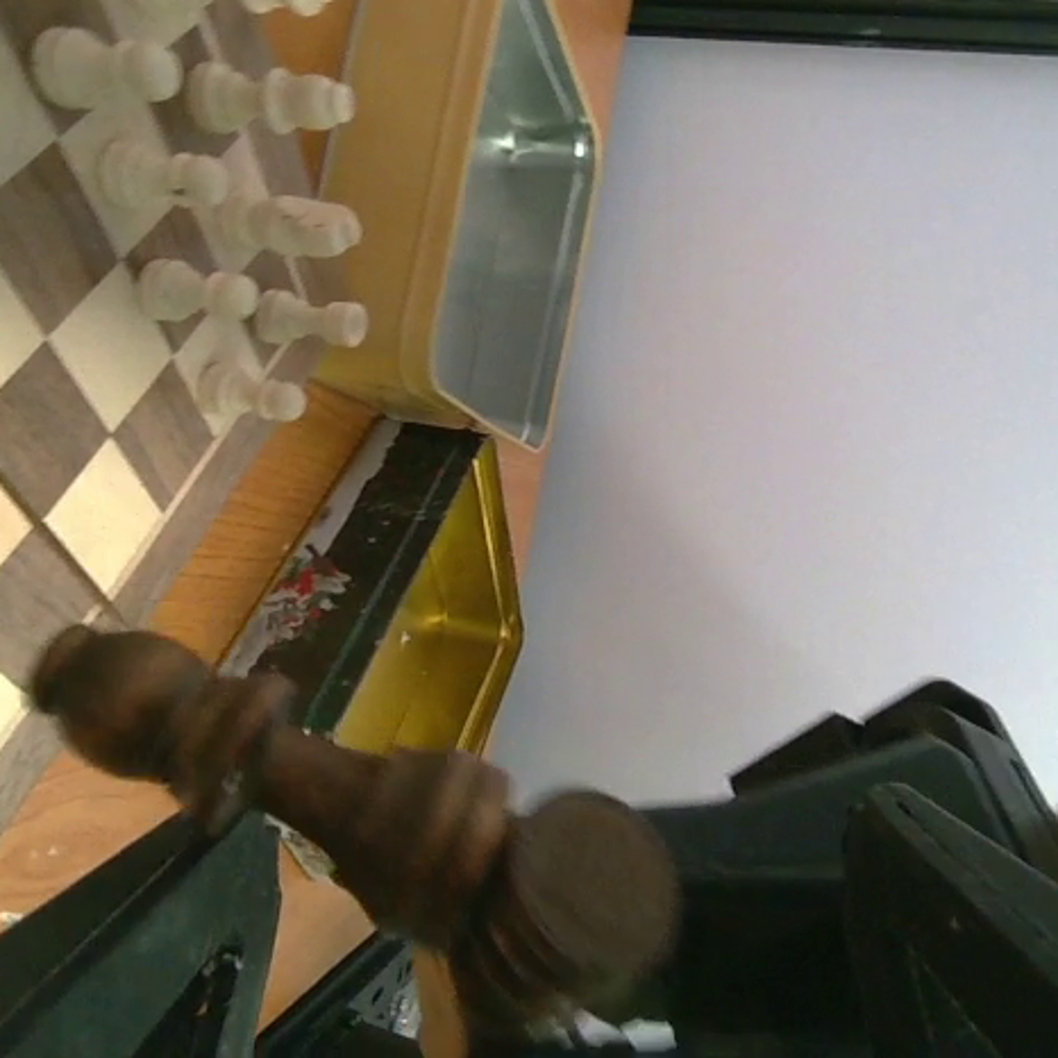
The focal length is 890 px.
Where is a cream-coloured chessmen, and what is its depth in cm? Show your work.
Location: (225, 98)
Endpoints: (269, 125), (271, 71)
Apparent size = √((271 − 269)² + (125 − 71)²) = 54 px
Actual size ≈ 1.3 cm
Distance = focal length × actual size ÷ apparent size = 890 × 1.3 ÷ 54 = 21.4 cm
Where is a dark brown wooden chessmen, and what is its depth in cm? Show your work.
Location: (548, 904)
Endpoints: (67, 737), (661, 956)
Apparent size = √((661 − 67)² + (956 − 737)²) = 633 px
Actual size ≈ 5.4 cm
Distance = focal length × actual size ÷ apparent size = 890 × 5.4 ÷ 633 = 7.6 cm
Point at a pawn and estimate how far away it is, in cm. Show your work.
Location: (175, 291)
Endpoints: (139, 290), (257, 290)
Apparent size = 257 − 139 = 118 px
Actual size ≈ 3.0 cm
Distance = focal length × actual size ÷ apparent size = 890 × 3.0 ÷ 118 = 22.6 cm
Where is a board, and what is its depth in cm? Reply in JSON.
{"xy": [28, 462], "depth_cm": 19.7}
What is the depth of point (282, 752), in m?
0.080
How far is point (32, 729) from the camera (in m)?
0.212
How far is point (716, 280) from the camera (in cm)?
76.3
